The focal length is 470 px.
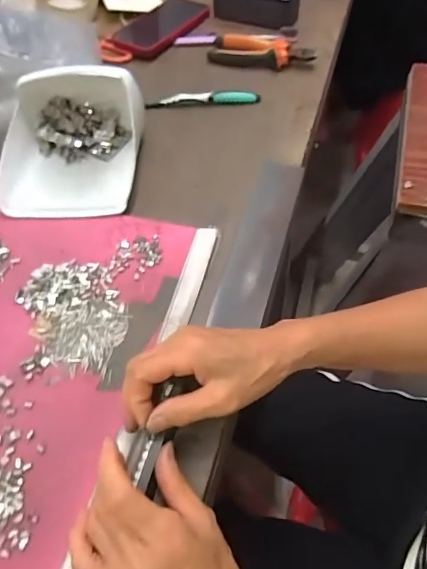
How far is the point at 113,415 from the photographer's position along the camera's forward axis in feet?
1.28

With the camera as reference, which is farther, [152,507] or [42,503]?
[42,503]

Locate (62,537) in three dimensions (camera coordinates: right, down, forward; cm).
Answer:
(-10.7, 17.9, 33.8)

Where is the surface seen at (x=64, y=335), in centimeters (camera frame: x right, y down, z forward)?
(-13.5, 4.5, 42.6)

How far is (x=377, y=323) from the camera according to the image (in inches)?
14.89

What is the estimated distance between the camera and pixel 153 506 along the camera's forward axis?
296 millimetres

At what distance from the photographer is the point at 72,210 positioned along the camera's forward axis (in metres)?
0.51

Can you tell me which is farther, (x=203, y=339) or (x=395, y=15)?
(x=395, y=15)

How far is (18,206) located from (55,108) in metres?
0.14

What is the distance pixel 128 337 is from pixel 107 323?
0.084ft

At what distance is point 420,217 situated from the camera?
561 millimetres

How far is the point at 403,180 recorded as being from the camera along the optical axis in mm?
571

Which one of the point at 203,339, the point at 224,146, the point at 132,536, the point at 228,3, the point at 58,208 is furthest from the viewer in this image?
the point at 228,3

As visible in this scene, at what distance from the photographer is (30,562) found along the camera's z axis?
32.9 centimetres

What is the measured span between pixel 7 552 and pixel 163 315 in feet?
0.69

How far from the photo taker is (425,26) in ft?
3.06

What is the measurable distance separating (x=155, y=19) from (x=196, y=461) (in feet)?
2.47

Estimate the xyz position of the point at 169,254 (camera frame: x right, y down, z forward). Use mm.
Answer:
(-45, -30, 471)

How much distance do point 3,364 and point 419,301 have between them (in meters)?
0.36

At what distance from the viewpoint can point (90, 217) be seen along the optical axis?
506 mm

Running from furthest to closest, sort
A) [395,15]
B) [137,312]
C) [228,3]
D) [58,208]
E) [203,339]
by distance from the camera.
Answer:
1. [395,15]
2. [228,3]
3. [58,208]
4. [137,312]
5. [203,339]

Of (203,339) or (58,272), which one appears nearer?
(203,339)

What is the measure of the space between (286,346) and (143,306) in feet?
0.49
